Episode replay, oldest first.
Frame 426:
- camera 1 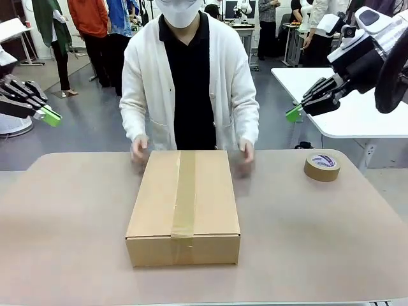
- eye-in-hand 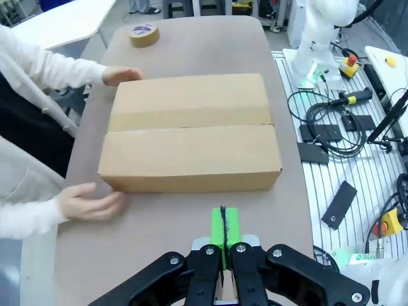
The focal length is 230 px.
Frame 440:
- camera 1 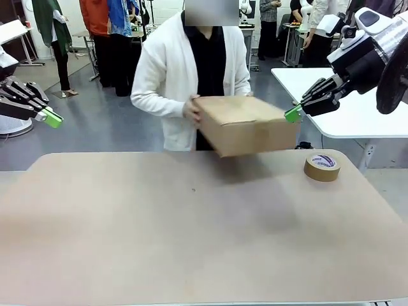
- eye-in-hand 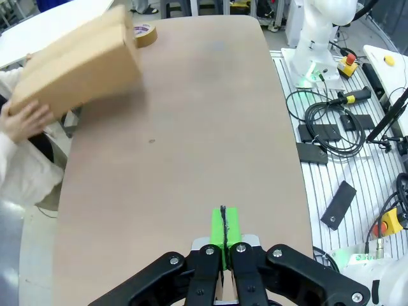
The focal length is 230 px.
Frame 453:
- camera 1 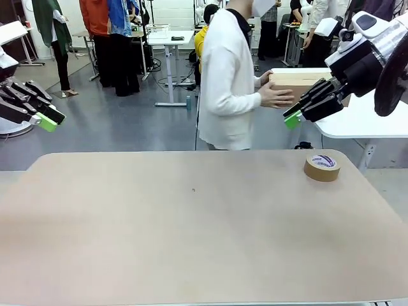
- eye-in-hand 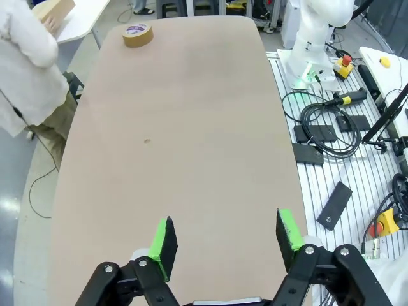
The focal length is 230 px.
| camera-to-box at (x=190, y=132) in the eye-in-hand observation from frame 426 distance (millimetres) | 450 |
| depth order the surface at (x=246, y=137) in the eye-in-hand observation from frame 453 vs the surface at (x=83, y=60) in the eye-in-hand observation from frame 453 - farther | surface at (x=83, y=60) in the eye-in-hand observation from frame 453 |
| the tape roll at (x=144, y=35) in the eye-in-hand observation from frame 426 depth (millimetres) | 713 |
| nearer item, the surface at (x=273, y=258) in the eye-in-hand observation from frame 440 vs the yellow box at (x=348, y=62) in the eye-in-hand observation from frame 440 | surface at (x=273, y=258) in the eye-in-hand observation from frame 440 |
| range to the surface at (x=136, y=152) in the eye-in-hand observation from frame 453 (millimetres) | 545 |
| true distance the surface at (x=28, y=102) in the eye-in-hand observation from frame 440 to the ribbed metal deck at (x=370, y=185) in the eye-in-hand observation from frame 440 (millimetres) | 997 |
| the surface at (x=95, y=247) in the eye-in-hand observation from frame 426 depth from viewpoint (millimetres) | 454 |
